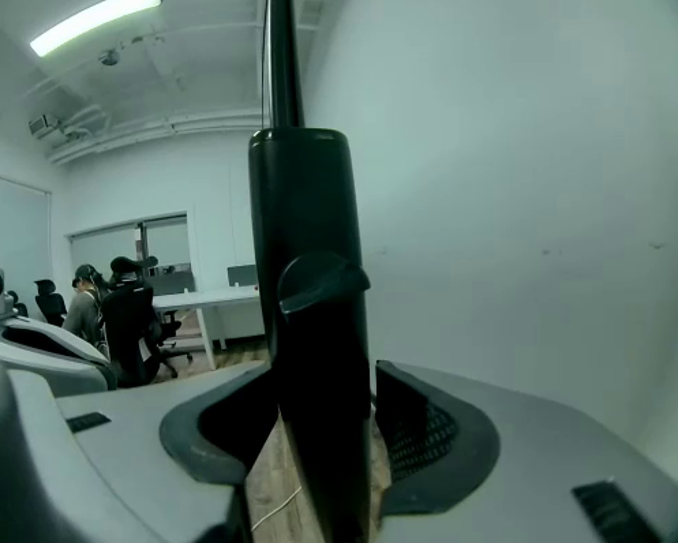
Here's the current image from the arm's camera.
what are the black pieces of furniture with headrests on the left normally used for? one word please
sitting
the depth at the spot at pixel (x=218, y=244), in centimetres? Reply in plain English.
The distance from the camera to the spot at pixel (x=218, y=244) is 218.4 cm.
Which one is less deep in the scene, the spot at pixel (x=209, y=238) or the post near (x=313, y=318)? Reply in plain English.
When the spot at pixel (x=209, y=238) and the post near (x=313, y=318) are compared by distance to the camera, the closer is the post near (x=313, y=318).
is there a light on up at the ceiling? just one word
yes
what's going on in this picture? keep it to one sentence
a wide-angle view of an office-like room with a thick black pole in the middle, pale grey panels at the bottom, a plain wall on the right, and people near black office chairs and a white desk on the left.
